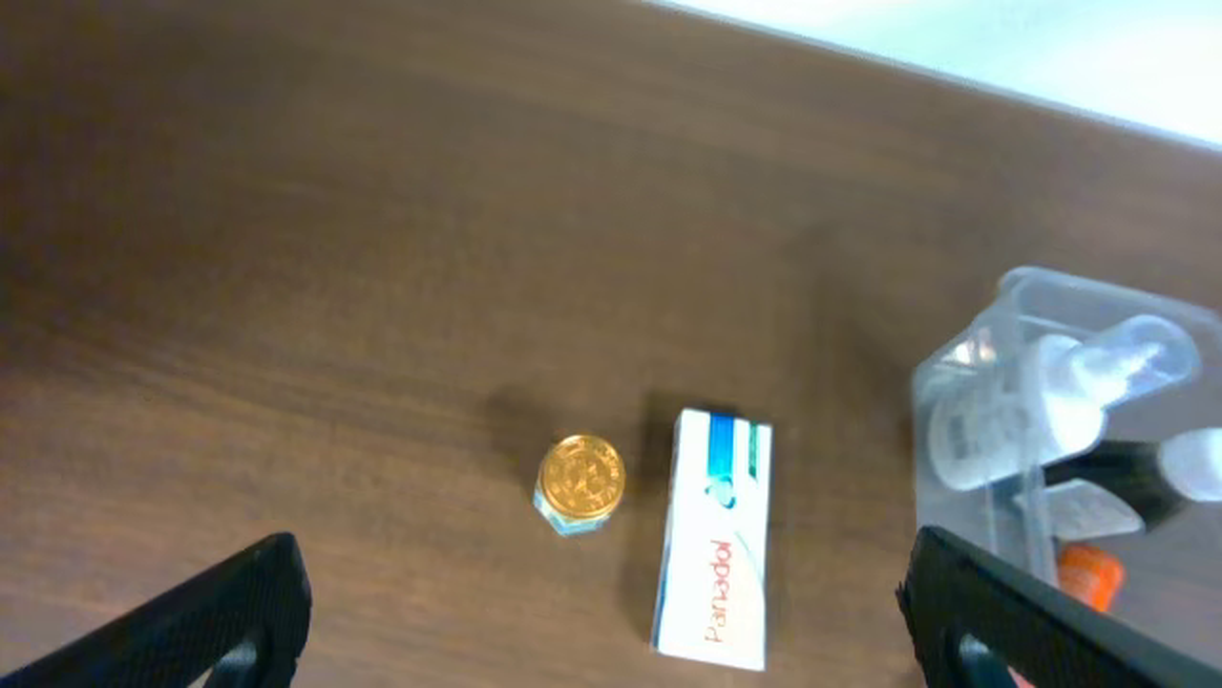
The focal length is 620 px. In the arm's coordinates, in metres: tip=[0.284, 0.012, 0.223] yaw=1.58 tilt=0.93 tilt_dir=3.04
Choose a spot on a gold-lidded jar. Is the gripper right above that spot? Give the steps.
Gold-lidded jar: pixel (579, 488)
Spot straight below the gripper: (542, 624)
Offset right in the picture ≈ 0.012 m
Offset up in the picture ≈ 0.056 m
Picture right, in the arm's axes = (cos(yaw), sin(yaw)) = (cos(1.58), sin(1.58)) = (-0.009, 1.000)
Picture up, in the arm's axes = (-sin(yaw), cos(yaw)) = (-1.000, -0.009)
Move = offset right × picture right + offset up × picture up = 0.012 × (-0.009, 1.000) + 0.056 × (-1.000, -0.009) = (-0.056, 0.011) m
Target = tip + move = (0.284, 0.012) + (-0.056, 0.011) = (0.228, 0.023) m
Length of the move = √((-0.056)² + 0.011²) = 0.057 m
Lined up (within 0.02 m)? 0.057 ≥ 0.02, so no
